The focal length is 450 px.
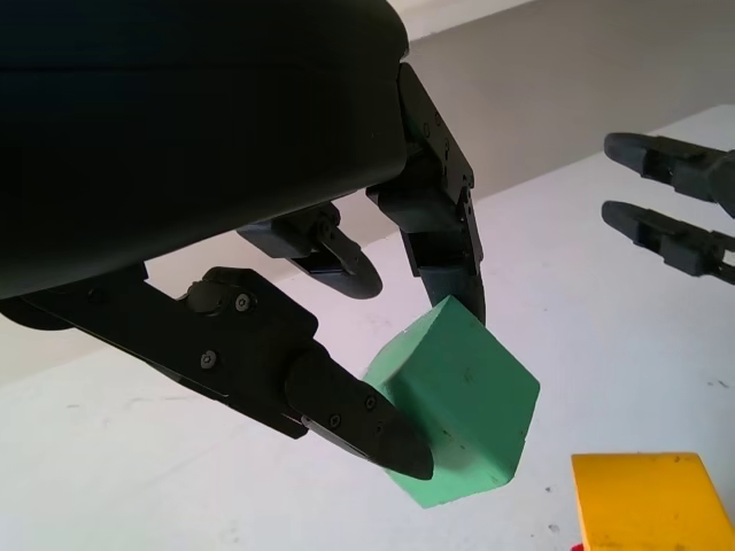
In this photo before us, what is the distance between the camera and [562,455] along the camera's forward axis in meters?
0.287

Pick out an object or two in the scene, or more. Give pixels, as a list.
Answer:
- green block (459, 401)

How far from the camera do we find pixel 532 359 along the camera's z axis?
1.157 feet
